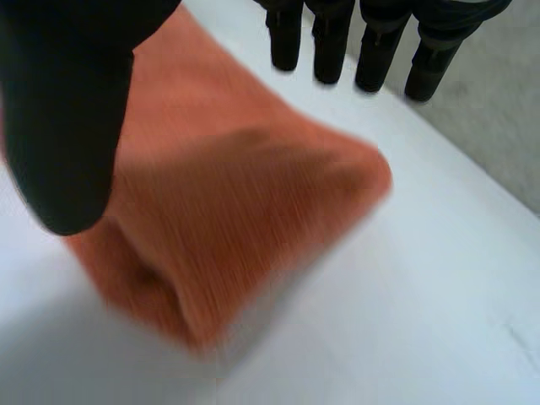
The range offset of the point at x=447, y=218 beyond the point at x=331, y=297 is 15.3cm.
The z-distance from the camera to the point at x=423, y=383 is 18.0cm.
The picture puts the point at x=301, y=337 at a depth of 16.2cm.
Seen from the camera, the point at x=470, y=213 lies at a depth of 38.5cm.
